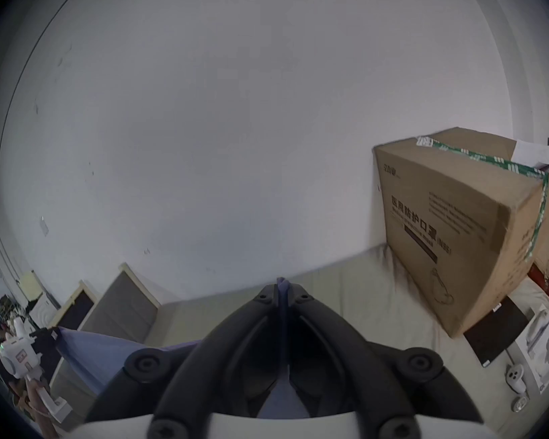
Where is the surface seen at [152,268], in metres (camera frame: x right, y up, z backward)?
(-0.740, -0.306, -0.992)

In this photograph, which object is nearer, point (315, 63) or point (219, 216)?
point (315, 63)

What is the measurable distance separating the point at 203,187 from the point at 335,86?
66.6 centimetres

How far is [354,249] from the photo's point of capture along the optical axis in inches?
35.78

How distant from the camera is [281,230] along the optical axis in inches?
33.95

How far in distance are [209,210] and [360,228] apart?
709 mm

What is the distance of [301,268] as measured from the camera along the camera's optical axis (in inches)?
37.85

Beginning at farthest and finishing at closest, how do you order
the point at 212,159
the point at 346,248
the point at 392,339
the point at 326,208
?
the point at 346,248 > the point at 326,208 > the point at 212,159 > the point at 392,339

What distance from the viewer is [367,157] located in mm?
702

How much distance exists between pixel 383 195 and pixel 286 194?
1.456ft

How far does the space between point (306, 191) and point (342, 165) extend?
0.605 ft

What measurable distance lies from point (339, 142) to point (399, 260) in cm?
60.1

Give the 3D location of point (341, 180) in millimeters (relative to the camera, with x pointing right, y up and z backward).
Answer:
(278, 160, -753)

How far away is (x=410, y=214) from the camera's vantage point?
1.870 feet

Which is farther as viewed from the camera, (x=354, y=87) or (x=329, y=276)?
(x=329, y=276)

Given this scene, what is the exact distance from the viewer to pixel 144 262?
97.4cm

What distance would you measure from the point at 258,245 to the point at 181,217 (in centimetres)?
39.1

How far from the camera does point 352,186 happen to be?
2.509 ft

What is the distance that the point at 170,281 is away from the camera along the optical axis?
1.030 metres

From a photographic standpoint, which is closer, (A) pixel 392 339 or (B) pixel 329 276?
(A) pixel 392 339

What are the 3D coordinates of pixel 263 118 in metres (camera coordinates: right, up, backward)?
(-0.044, 0.374, -0.642)

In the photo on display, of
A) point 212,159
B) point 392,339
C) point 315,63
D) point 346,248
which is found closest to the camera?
point 392,339

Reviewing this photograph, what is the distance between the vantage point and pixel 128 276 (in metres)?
0.962
